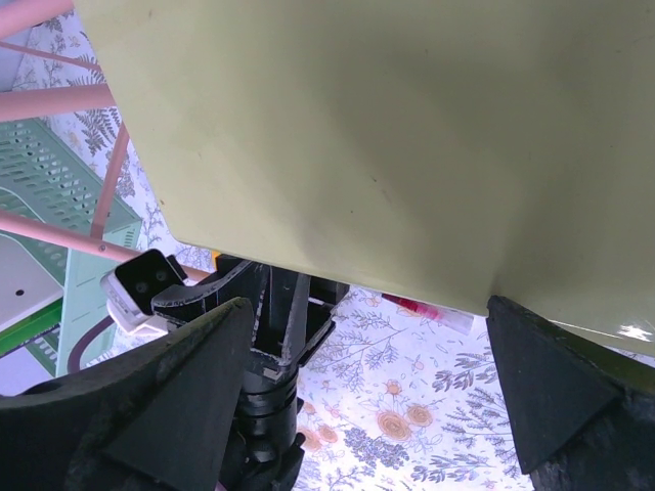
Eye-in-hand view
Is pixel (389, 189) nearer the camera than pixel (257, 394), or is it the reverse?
Should be pixel (389, 189).
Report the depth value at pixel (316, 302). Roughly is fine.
Somewhere near 307 millimeters.
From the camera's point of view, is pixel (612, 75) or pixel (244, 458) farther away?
Pixel (244, 458) is farther.
